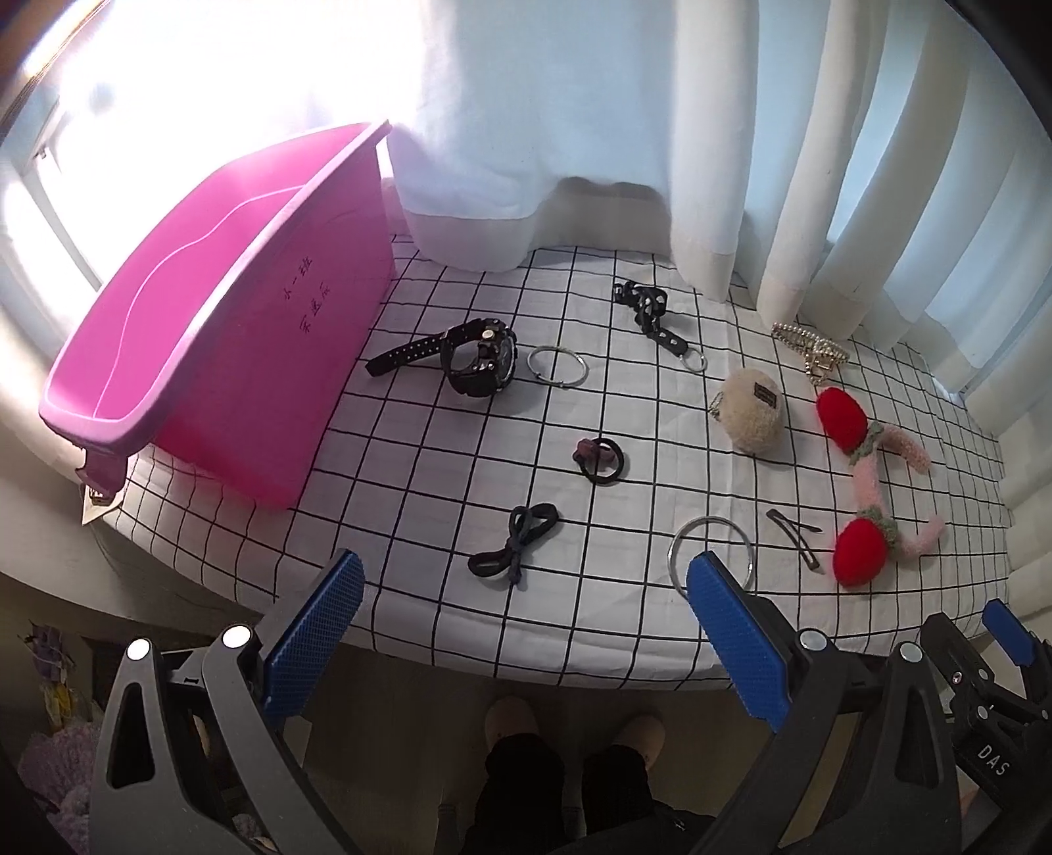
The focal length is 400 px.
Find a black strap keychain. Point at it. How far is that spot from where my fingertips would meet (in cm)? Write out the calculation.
Where the fingertips would meet: at (526, 544), depth ≈ 13.1 cm
Black strap keychain: at (527, 523), depth ≈ 28.2 cm
Ahead = object depth - fingertip depth = 28.2 - 13.1 = 15.1 cm
Right of the fingertips ≈ 0.1 cm
Down from the fingertips ≈ 2.5 cm
Straight-line distance = √(ahead² + right² + down²) = √(15.1² + 0.1² + 2.5²) = 15.3 cm
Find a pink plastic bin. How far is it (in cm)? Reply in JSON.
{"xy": [221, 345], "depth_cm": 16.9}
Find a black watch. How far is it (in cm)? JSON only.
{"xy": [491, 372], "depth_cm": 30.9}
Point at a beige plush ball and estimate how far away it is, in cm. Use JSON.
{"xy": [750, 405], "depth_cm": 29.0}
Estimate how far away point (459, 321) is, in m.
0.384
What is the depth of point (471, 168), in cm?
31.1
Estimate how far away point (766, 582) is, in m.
0.265
